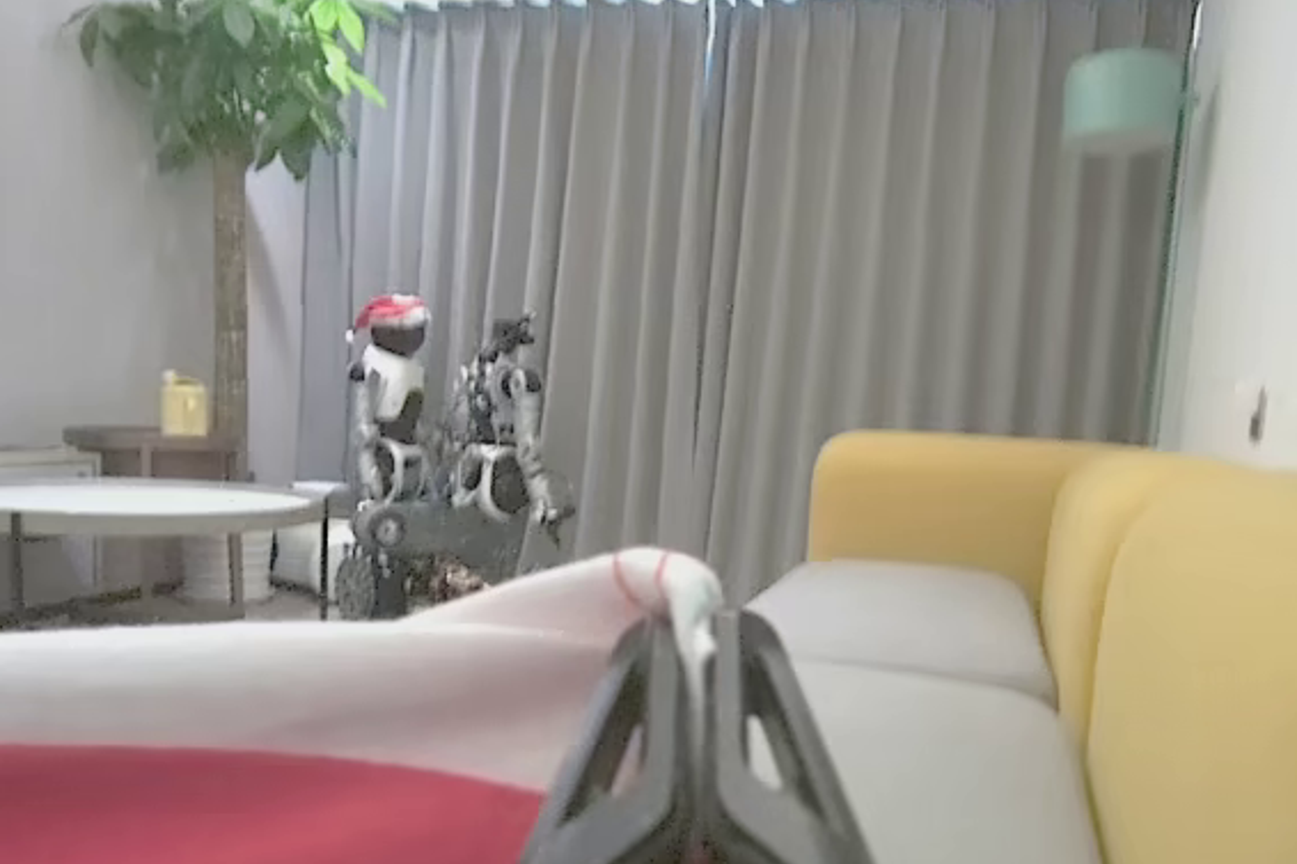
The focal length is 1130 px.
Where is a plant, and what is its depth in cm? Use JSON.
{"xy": [241, 42], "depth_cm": 324.1}
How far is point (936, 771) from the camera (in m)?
1.15
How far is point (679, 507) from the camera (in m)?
3.94
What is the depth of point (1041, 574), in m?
2.71
